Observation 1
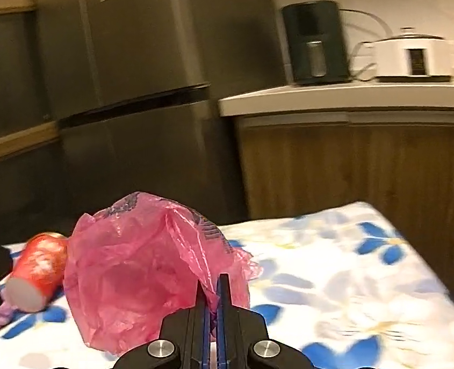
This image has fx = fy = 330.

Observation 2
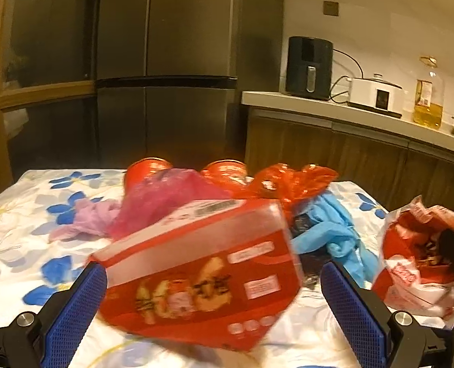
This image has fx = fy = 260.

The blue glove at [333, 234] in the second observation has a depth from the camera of 9.3 inches.
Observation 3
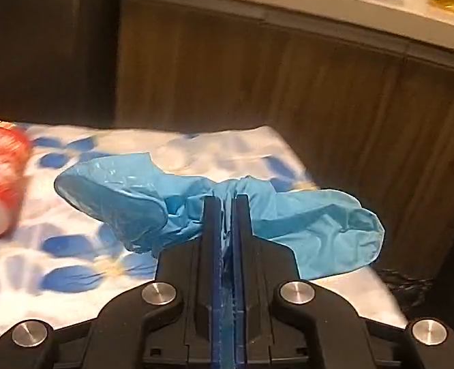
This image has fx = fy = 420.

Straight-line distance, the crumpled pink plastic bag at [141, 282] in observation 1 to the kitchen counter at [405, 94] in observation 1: 27.7 inches.
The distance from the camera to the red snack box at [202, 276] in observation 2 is 5.7 inches.
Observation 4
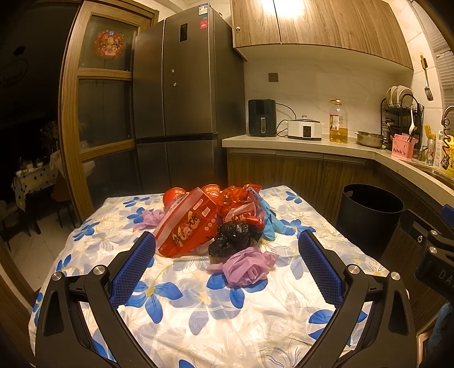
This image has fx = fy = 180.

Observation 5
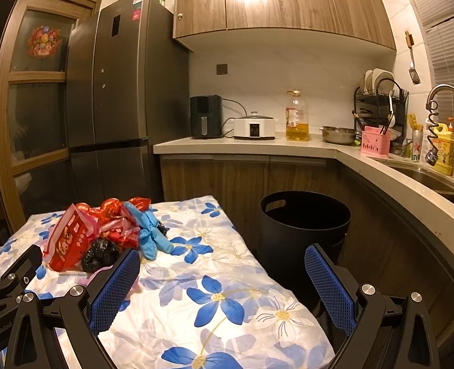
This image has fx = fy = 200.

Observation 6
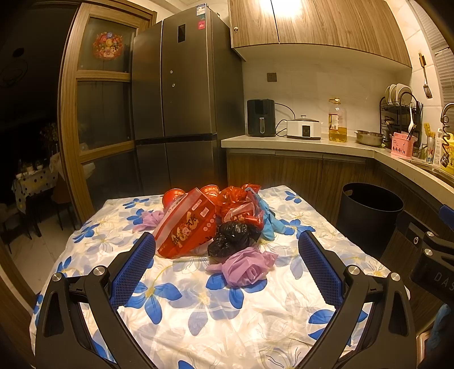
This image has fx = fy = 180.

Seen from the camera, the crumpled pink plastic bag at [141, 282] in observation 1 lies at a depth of 5.0 inches.
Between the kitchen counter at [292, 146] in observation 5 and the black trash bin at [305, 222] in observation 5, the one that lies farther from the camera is the kitchen counter.
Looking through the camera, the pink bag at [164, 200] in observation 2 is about 9.4 inches away.
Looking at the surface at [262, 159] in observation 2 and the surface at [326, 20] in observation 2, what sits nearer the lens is the surface at [262, 159] in observation 2.
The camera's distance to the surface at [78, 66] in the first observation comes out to 38.4 inches.
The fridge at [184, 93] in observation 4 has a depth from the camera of 37.1 inches.
